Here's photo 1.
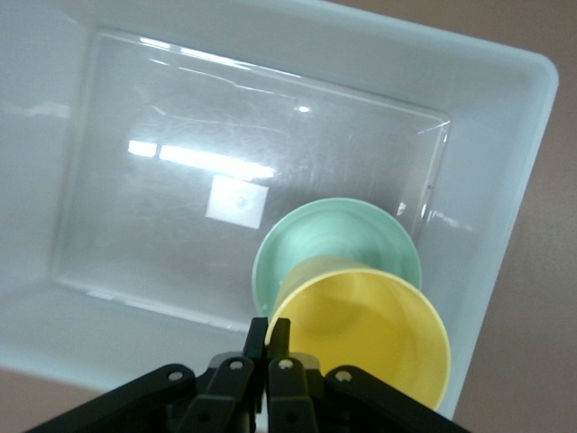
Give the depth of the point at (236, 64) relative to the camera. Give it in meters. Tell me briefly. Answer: I'd say 0.280m.
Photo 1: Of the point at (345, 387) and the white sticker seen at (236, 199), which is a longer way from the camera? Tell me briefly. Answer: The white sticker seen at (236, 199) is further away.
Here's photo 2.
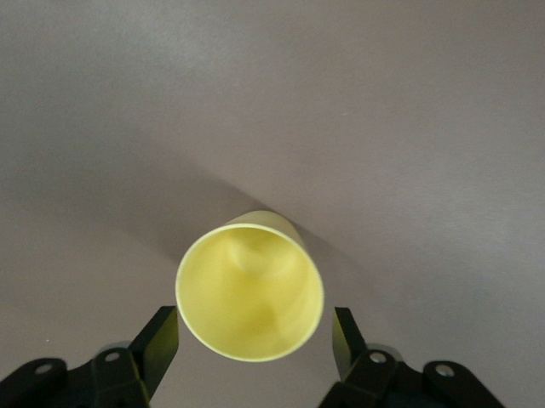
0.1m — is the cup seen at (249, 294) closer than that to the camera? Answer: no
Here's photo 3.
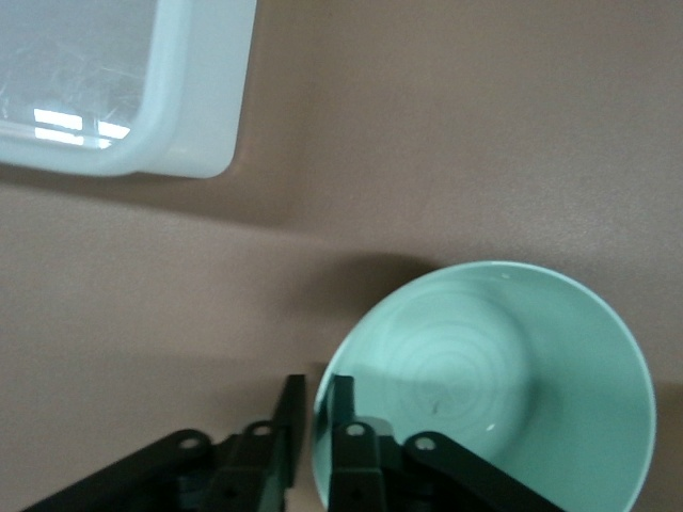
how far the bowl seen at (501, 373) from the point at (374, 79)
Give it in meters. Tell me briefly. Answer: 0.138m
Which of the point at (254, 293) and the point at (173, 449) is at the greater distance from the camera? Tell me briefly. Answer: The point at (254, 293) is farther.
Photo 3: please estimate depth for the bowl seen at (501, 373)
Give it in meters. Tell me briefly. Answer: Close to 0.182m.
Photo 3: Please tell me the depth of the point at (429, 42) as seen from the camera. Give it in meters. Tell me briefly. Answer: Estimated at 0.173m.
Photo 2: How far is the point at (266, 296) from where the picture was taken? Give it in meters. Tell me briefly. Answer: It's about 0.222m away.
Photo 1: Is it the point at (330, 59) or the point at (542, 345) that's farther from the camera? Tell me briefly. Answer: The point at (542, 345) is further.
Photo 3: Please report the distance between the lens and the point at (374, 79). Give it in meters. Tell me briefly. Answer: It's roughly 0.172m from the lens.
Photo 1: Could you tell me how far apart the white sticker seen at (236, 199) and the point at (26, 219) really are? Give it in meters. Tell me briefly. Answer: I'd say 0.156m.
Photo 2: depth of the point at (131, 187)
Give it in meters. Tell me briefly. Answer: 0.242m or so.
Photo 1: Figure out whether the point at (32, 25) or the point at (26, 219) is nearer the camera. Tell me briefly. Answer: The point at (32, 25) is nearer the lens.
